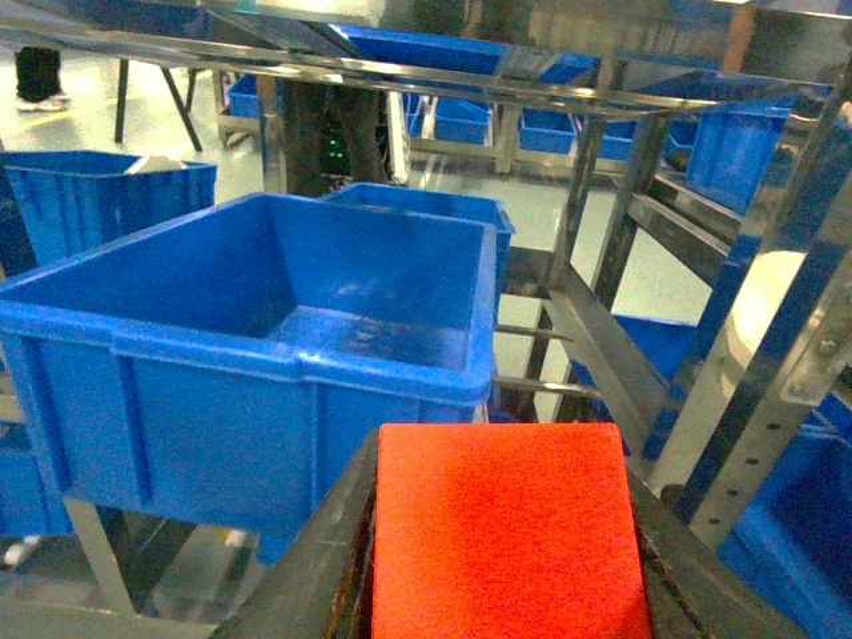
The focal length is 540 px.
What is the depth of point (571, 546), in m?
0.069
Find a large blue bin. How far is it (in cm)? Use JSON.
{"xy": [208, 362], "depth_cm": 32.5}
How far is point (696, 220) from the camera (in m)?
0.853
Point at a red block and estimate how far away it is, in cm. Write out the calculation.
Position in the image: (507, 533)
Edge pixels: (376, 531), (634, 531)
Apparent size = 634 - 376 = 258 px
Real size: about 3.5 cm
Depth = focal length * real size / apparent size = 540 * 3.5 / 258 = 7.3 cm
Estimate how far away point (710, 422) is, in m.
0.496
